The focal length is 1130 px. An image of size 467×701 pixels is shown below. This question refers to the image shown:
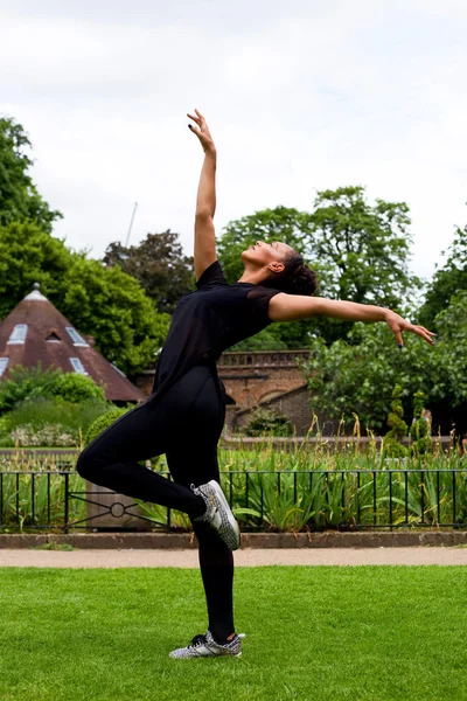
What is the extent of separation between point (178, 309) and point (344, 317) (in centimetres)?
82

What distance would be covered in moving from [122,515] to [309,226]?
48.2 m

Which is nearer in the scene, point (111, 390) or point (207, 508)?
point (207, 508)

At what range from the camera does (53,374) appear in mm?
32188

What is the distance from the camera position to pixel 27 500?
11375 mm

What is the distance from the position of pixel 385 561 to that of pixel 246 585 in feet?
6.51

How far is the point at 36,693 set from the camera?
452cm

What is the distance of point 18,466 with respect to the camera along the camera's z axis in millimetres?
12148

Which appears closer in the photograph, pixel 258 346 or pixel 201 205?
pixel 201 205

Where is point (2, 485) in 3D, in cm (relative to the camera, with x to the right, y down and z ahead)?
(-234, 137, 1144)

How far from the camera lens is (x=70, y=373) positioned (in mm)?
32406

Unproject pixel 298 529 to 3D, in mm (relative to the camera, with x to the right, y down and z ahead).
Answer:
(611, 1689, 10625)

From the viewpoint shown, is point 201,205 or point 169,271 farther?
point 169,271

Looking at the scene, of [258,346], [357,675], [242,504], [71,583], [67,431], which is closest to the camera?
[357,675]

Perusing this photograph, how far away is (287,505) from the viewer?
10.7 meters

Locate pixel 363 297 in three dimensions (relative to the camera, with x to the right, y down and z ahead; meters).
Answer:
(6.56, -2.68, 56.78)

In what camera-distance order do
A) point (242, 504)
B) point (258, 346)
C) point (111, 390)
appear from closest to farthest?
point (242, 504) → point (111, 390) → point (258, 346)

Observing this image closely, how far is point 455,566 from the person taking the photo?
873cm

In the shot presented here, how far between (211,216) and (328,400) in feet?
79.2

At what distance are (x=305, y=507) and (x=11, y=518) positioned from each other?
9.91 ft

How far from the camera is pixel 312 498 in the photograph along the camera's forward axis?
1075 cm

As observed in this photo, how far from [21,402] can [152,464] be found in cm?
1950

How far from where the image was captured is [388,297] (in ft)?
183
